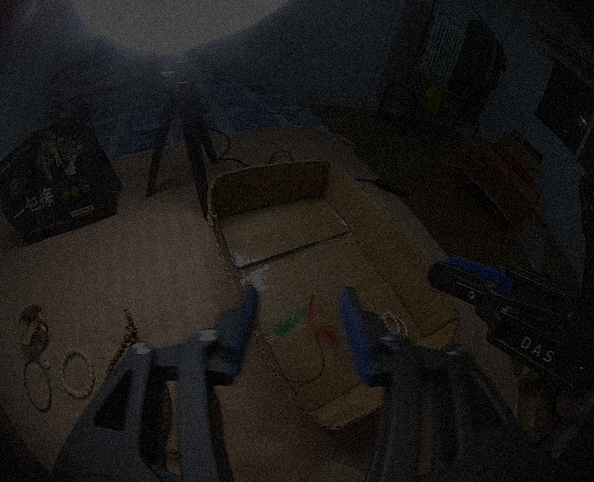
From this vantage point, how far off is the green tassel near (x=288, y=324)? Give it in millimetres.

208

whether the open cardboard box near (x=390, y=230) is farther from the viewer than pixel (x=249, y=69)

No

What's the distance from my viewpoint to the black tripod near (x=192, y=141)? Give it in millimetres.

232

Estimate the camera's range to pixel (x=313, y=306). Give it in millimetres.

225

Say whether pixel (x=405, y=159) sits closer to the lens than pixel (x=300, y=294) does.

No

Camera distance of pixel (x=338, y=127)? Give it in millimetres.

1375

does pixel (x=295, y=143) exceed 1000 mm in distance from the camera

No

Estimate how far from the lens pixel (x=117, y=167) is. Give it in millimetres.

316

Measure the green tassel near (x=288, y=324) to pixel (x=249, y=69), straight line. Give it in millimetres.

1575

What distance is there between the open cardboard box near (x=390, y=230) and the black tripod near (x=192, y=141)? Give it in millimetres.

251

